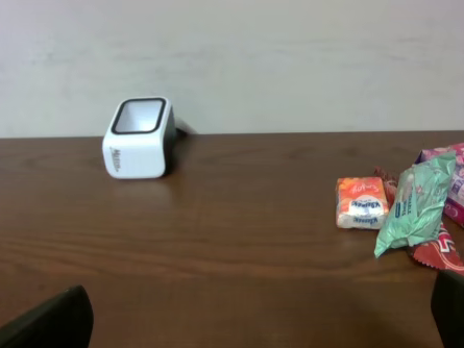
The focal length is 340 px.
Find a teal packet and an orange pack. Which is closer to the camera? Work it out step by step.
Teal packet: pixel (412, 226), depth ≈ 31.2 cm
Orange pack: pixel (363, 208), depth ≈ 36.3 cm
Comparison: 31.2 < 36.3
Answer: teal packet
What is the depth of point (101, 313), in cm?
29.6
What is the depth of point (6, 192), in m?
0.483
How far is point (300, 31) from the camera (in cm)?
52.2
